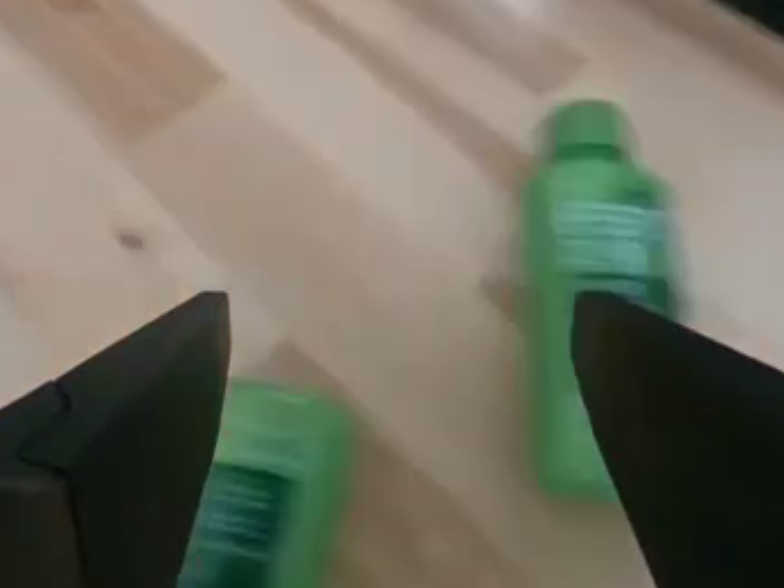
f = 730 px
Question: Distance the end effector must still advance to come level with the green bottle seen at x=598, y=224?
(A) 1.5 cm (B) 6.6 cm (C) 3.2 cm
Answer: B

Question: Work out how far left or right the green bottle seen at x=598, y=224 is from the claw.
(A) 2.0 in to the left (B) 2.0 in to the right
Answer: B

